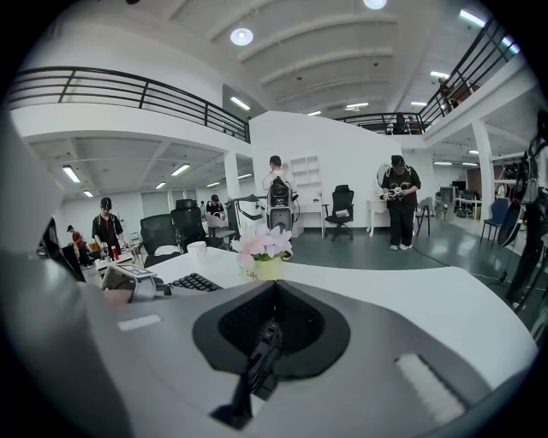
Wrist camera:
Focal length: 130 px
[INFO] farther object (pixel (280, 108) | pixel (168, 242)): pixel (280, 108)
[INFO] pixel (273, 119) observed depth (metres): 3.15
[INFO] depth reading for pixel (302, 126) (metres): 2.87
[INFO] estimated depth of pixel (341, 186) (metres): 2.68
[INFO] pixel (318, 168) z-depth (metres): 2.86
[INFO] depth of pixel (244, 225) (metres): 2.57
